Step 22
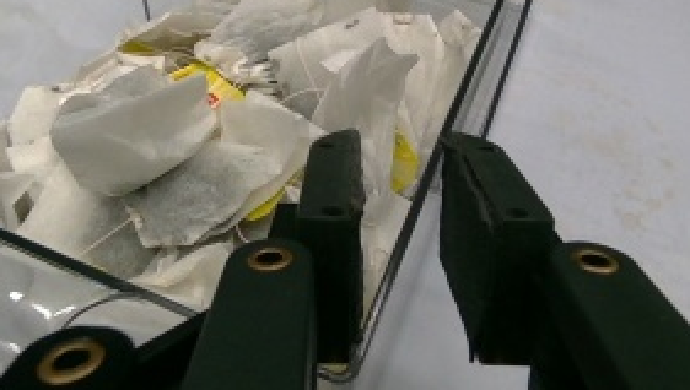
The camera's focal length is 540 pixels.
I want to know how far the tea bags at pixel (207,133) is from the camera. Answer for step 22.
13.6 cm.

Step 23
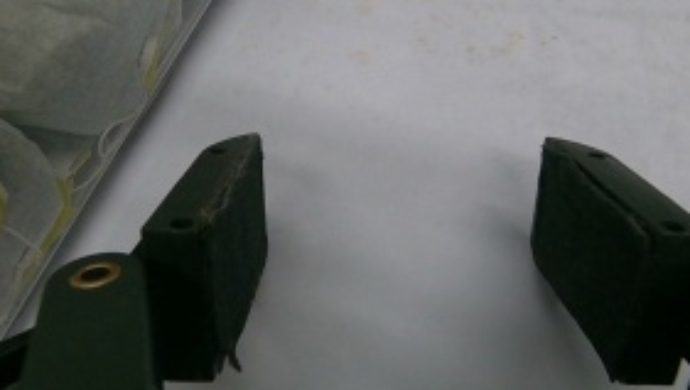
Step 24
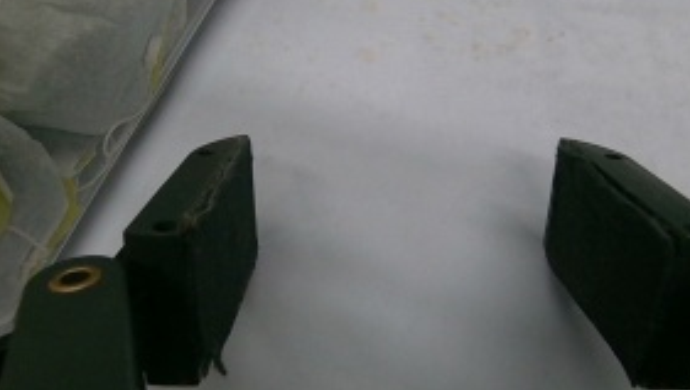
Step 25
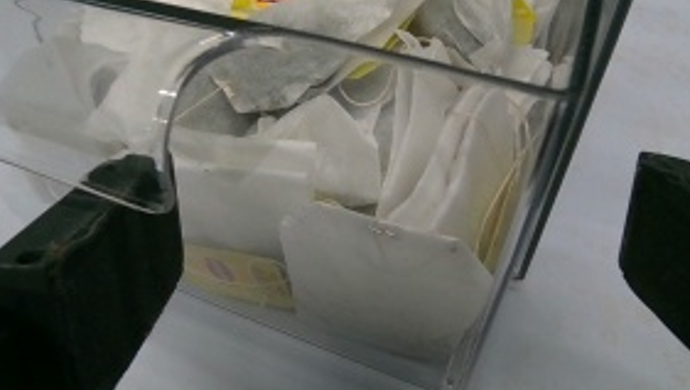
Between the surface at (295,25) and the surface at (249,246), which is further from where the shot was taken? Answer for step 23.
The surface at (295,25).

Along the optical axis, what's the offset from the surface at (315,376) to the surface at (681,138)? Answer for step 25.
4.3 cm.

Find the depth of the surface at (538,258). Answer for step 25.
16.1 cm.

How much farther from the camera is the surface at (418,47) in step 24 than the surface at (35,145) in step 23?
4.1 cm.

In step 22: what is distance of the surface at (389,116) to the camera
14.9 cm.

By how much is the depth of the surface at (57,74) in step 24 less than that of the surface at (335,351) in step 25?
5.6 cm.

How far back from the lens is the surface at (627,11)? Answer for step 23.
13.9 cm.

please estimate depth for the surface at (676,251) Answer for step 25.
8.0 cm.

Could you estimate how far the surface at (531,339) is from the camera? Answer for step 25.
14.6 cm.

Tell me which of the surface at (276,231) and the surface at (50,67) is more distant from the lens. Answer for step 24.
The surface at (276,231).

